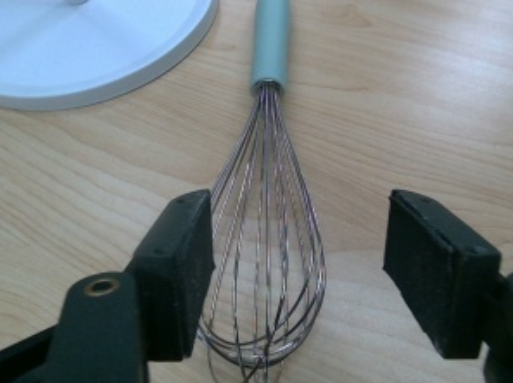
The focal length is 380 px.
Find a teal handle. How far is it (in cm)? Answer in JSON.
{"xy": [268, 50], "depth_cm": 22.9}
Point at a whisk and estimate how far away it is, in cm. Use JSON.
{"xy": [268, 280], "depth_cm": 18.6}
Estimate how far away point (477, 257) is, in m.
0.073
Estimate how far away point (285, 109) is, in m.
0.238
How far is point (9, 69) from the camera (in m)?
0.252
